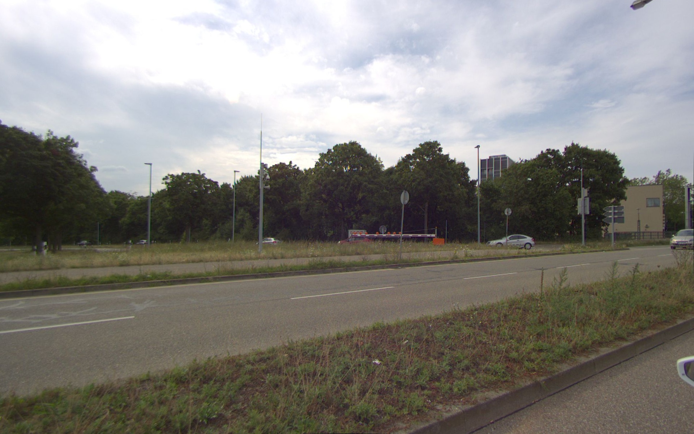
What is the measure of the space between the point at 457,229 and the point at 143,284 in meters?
41.1

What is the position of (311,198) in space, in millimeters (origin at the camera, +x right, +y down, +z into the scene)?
(-5251, -2781, 48492)

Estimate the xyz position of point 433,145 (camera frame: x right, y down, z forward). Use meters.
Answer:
(9.52, -8.07, 40.46)

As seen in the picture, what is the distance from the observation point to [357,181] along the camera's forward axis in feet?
135

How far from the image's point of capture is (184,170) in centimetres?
4242

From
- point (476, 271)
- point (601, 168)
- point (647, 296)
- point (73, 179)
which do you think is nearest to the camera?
point (647, 296)

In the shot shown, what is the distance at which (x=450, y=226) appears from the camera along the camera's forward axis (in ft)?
179

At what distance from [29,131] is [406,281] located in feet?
126

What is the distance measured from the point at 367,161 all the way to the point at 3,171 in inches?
1353

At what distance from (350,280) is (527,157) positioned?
161 ft

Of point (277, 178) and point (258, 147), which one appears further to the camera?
point (277, 178)

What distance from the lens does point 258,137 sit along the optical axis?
20.7 m

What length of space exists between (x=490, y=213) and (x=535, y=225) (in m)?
5.50

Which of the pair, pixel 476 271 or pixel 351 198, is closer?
pixel 476 271

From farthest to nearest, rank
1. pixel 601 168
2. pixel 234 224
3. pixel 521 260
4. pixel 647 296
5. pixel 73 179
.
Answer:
pixel 234 224
pixel 601 168
pixel 73 179
pixel 521 260
pixel 647 296

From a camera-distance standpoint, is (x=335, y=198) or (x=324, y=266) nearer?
(x=324, y=266)

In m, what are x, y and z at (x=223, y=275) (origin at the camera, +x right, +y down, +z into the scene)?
(-3.91, 1.65, 11.02)

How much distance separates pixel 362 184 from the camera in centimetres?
4022

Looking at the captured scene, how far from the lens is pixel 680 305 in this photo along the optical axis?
5.83m

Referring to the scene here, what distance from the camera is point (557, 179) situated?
157ft

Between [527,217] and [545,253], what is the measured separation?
24.9 meters

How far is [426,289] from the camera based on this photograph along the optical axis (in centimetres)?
849

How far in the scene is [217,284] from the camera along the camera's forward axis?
9603 mm
